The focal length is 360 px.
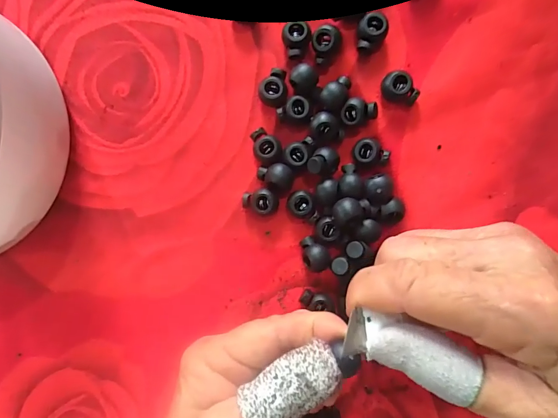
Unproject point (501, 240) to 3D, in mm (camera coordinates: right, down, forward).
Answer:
(83, 12, 134)

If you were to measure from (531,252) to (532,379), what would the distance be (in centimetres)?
4.3

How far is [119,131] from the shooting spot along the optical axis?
0.661ft

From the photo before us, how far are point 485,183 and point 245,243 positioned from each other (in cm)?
13.4

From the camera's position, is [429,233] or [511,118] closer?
[429,233]

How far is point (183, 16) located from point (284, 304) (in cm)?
17.1

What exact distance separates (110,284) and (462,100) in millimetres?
220

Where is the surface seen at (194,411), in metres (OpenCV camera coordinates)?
(-0.037, 0.087, 0.154)

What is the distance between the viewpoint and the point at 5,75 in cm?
13.9

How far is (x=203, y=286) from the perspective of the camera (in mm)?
205

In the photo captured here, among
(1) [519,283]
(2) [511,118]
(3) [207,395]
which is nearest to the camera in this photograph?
(1) [519,283]

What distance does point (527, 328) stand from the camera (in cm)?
11.2

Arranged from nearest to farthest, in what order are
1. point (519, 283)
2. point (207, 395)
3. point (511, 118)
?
point (519, 283) → point (207, 395) → point (511, 118)

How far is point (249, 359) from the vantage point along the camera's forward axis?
16.1cm

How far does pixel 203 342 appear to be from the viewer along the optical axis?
169 millimetres

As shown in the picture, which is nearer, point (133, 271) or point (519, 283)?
point (519, 283)

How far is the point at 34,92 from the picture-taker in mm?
159

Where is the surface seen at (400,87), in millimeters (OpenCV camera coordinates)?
(62, -62, 182)

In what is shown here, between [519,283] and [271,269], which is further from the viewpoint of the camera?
[271,269]

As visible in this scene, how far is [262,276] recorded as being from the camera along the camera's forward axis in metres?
0.20

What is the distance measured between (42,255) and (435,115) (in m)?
0.23

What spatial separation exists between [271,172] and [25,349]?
180 millimetres

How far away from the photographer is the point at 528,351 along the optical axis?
0.379 ft
